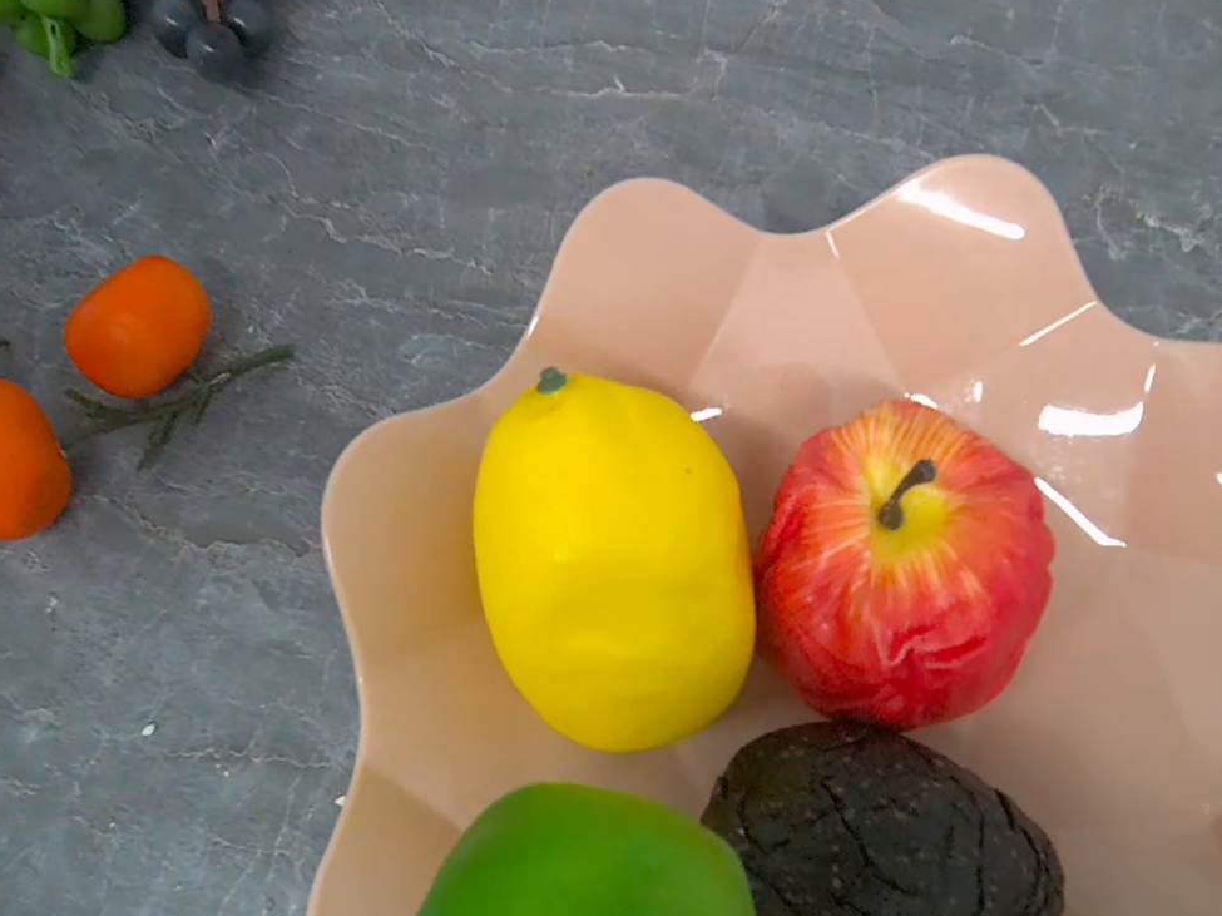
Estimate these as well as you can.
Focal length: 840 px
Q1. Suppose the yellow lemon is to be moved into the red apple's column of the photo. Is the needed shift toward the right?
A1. yes

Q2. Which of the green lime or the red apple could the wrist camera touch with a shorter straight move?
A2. the green lime

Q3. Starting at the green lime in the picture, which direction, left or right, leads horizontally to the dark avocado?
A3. right

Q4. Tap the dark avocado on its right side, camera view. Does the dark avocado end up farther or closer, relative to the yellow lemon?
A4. closer

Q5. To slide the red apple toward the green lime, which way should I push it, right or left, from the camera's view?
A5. left

